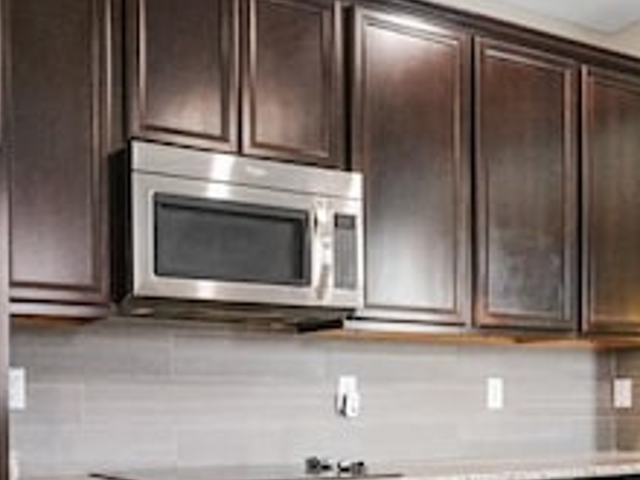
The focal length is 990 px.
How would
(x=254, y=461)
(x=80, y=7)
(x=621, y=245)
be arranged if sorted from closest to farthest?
(x=80, y=7) → (x=254, y=461) → (x=621, y=245)

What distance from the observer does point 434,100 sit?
3.41 m

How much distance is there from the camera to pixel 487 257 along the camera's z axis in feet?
11.5

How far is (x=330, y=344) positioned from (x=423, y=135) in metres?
0.78

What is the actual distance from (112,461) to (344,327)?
86 cm

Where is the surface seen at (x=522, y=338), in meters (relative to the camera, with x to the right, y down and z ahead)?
(0.74, 0.37, 3.73)

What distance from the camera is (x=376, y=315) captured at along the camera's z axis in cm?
322

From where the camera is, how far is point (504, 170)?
3.57 m

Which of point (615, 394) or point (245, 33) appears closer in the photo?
point (245, 33)

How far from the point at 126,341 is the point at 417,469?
0.98 meters

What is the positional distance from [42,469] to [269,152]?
3.78ft

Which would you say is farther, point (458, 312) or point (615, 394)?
point (615, 394)

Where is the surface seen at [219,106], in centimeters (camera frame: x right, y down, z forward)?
(-30, -38, 291)

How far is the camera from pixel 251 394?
328 cm

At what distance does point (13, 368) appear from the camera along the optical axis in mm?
2804

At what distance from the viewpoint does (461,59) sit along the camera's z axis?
11.4ft

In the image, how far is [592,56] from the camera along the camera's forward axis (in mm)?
3851

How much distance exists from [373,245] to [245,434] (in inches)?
29.6

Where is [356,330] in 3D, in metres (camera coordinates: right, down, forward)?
(0.11, 0.30, 3.27)

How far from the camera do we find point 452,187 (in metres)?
3.43

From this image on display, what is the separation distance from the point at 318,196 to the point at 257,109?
31 centimetres

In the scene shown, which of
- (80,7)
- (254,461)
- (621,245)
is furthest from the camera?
(621,245)
